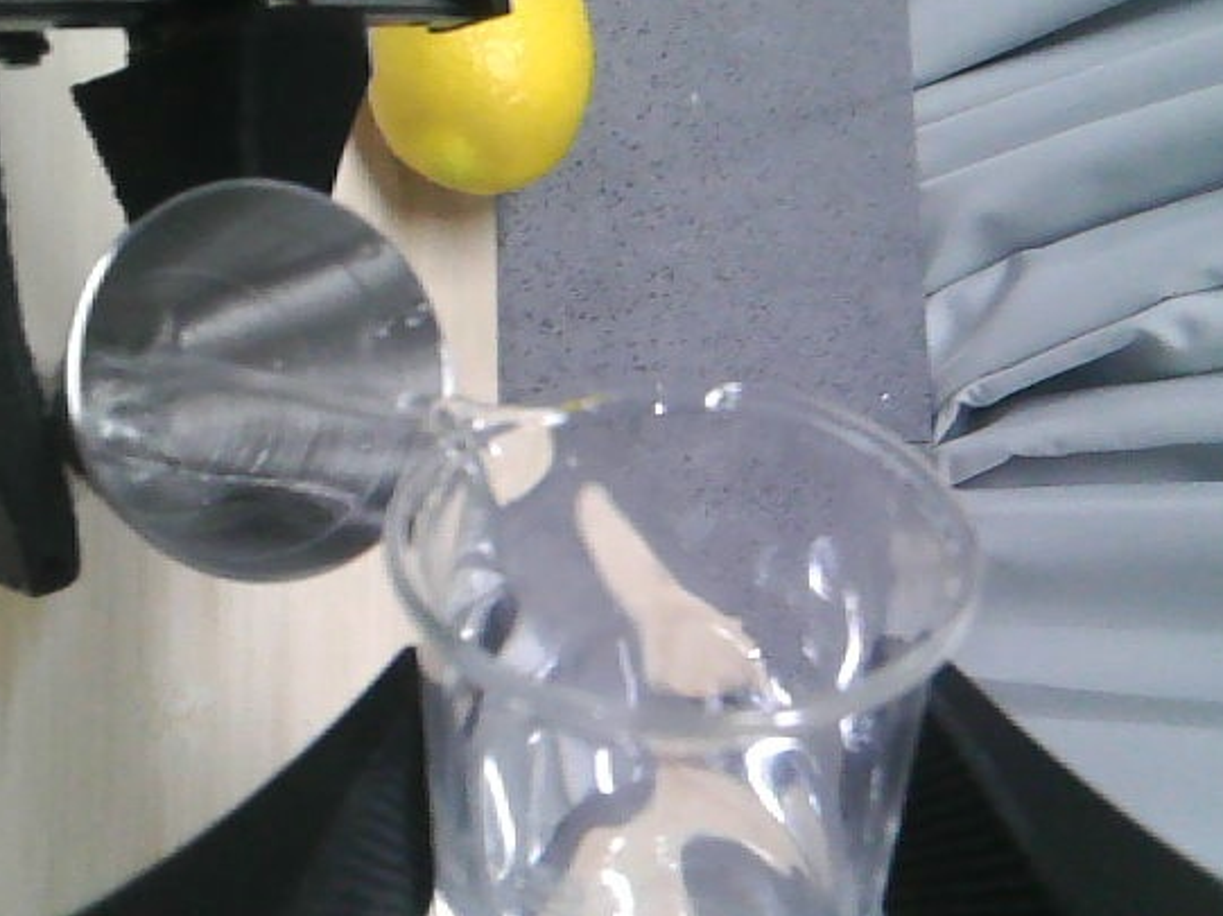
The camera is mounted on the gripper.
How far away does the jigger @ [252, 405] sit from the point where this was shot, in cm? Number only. 14.3
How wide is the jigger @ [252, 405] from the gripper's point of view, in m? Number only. 0.044
